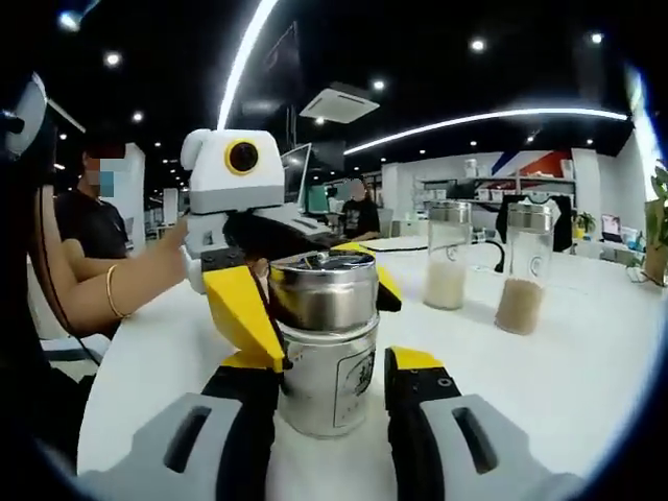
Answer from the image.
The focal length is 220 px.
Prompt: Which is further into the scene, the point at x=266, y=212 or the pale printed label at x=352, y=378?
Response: The point at x=266, y=212

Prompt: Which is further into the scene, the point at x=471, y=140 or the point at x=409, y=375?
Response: The point at x=471, y=140

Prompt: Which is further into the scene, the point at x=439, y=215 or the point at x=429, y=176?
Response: The point at x=429, y=176

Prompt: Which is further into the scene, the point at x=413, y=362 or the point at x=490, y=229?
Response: The point at x=490, y=229

